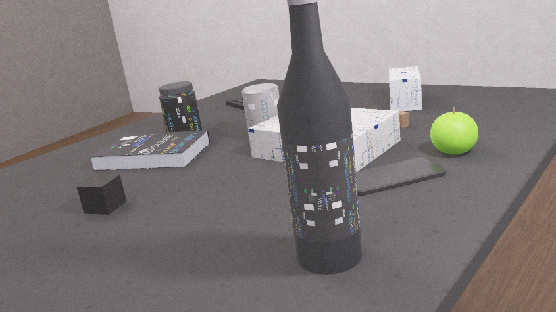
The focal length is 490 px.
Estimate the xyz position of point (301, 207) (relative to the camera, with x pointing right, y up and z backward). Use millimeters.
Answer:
(24, -54, -520)

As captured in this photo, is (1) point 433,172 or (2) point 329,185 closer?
(2) point 329,185

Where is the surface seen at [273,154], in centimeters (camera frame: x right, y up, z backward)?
(-0.8, 0.2, -88.9)

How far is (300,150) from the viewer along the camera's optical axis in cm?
49.3

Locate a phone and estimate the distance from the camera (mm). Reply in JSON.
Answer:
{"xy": [397, 175], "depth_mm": 742}

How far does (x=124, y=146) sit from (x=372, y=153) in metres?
0.504

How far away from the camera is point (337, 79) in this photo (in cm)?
48.9

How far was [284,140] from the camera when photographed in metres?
0.506

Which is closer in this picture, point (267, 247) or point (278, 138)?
point (267, 247)

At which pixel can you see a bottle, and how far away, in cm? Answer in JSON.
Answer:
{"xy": [318, 148], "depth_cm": 48.7}

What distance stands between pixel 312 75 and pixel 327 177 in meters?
0.104

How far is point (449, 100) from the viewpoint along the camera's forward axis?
1.124 m

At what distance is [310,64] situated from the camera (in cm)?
47.6

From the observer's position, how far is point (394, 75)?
1104 millimetres

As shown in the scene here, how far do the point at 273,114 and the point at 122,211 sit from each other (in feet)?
1.170

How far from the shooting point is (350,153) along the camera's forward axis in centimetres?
50.6

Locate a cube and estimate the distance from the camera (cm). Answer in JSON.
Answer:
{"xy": [101, 194], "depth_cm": 75.0}

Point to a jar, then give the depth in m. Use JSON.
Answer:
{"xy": [179, 107], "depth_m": 1.057}

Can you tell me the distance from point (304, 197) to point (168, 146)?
51.5 centimetres

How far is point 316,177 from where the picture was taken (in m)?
0.498
